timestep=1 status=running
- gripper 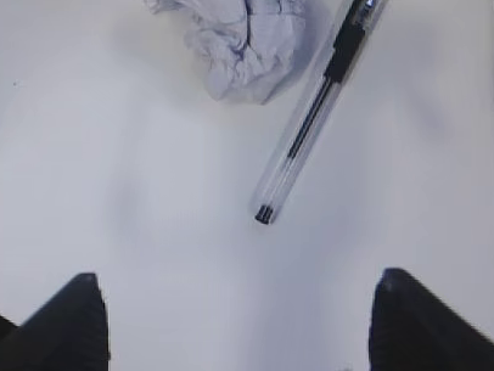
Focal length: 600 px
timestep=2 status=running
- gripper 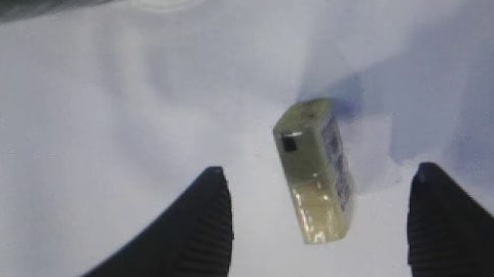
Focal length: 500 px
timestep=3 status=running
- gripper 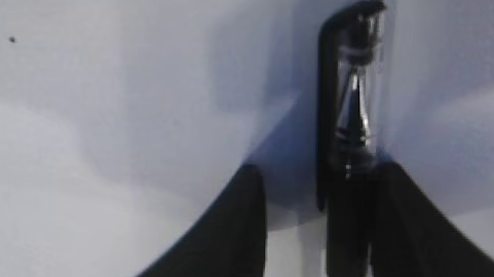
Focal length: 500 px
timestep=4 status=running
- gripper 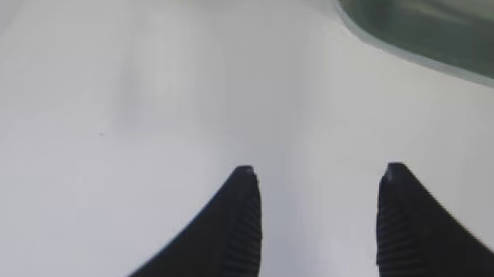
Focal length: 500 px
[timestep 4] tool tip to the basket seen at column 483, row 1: 224 mm
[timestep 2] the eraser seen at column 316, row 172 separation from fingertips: 5 mm
